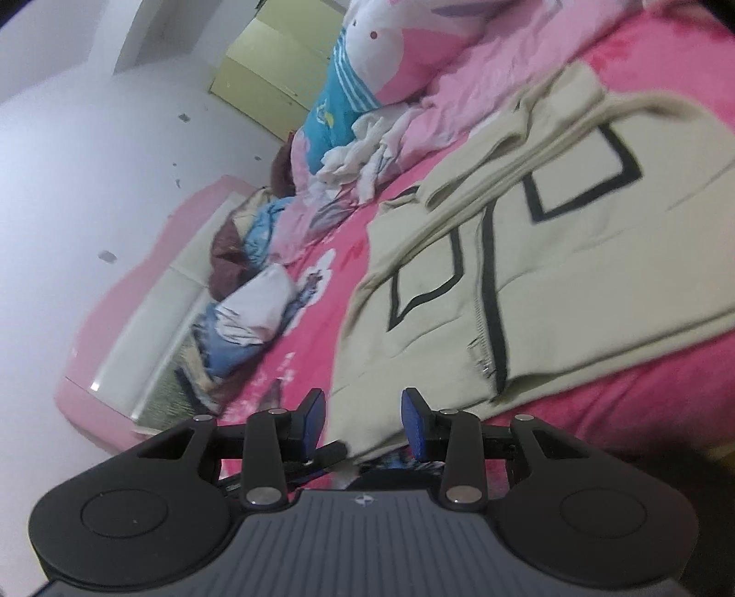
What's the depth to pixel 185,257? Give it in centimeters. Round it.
135 cm.

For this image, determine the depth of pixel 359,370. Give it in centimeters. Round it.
38 cm.

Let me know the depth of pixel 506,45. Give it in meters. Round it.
0.48 m.

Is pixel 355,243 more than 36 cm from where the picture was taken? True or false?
True.

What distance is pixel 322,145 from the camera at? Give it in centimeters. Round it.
103 cm.

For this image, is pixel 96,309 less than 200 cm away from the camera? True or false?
True.

